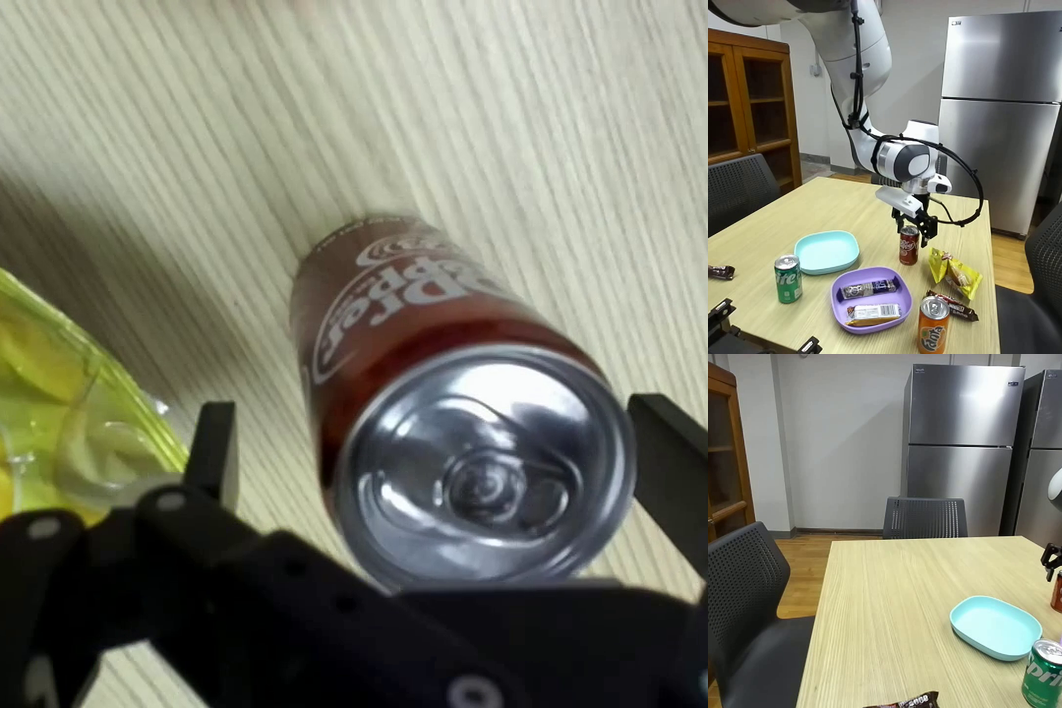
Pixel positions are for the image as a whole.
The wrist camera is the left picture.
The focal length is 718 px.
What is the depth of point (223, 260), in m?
0.214
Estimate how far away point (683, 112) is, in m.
0.207
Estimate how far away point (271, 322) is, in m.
0.221
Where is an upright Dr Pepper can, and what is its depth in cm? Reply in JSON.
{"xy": [462, 393], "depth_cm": 12.2}
